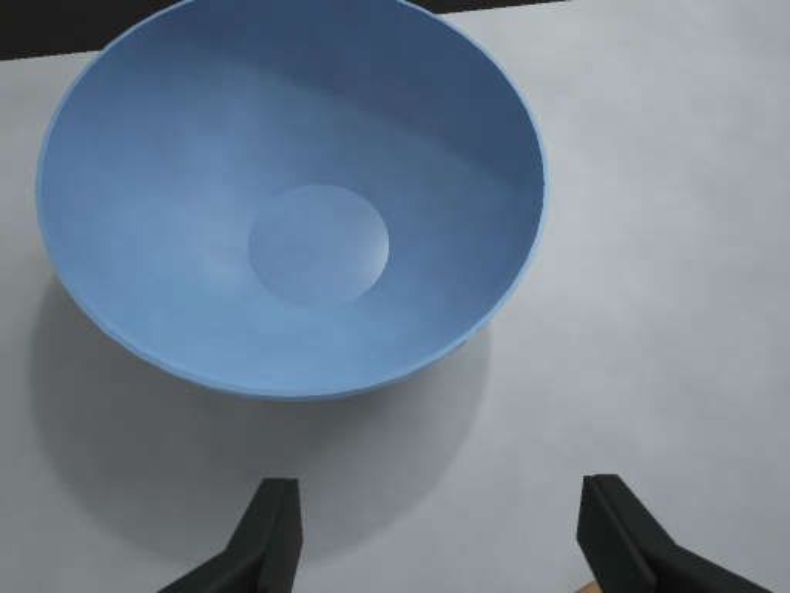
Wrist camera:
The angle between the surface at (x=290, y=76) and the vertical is 34 degrees.
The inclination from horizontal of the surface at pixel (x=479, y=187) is 54 degrees.
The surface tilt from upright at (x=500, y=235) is 28 degrees.
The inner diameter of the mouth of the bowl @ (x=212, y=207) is 18.3 centimeters.
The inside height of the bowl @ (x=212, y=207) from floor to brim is 7.4 centimeters.
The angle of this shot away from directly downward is 23 degrees.
